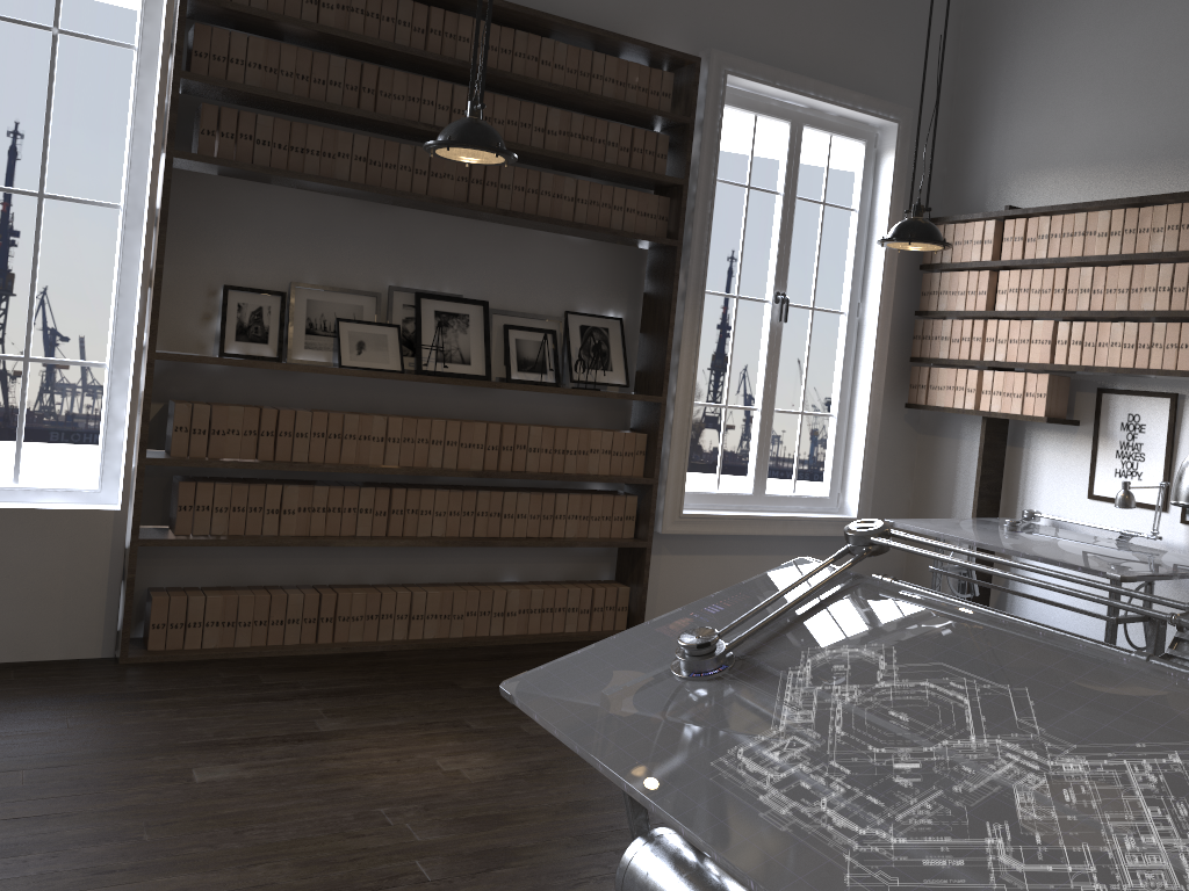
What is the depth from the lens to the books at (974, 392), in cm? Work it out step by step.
Opposite edges: (975, 369), (971, 410)
True span across the view ≈ 22.8 cm
Span in the image = √((975 − 971)² + (410 − 369)²) = 41 px
Focal length ≈ 1030 px
Depth = focal length × true span ÷ span in the image = 1030 × 22.8 ÷ 41 = 572.8 cm
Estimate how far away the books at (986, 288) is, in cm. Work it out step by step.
Opposite edges: (988, 270), (984, 310)
True span across the view ≈ 22.7 cm
Span in the image = √((988 − 984)² + (310 − 270)²) = 40 px
Depth = focal length × true span ÷ span in the image = 1030 × 22.7 ÷ 40 = 584.5 cm
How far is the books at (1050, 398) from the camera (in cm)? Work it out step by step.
Opposite edges: (1054, 374), (1049, 417)
True span across the view ≈ 22.8 cm
Span in the image = √((1054 − 1049)² + (417 − 374)²) = 43 px
Depth = focal length × true span ÷ span in the image = 1030 × 22.8 ÷ 43 = 546.1 cm
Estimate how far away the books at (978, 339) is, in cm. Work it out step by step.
Opposite edges: (979, 319), (975, 360)
True span across the view ≈ 23.1 cm
Span in the image = √((979 − 975)² + (360 − 319)²) = 41 px
Depth = focal length × true span ÷ span in the image = 1030 × 23.1 ÷ 41 = 580.3 cm
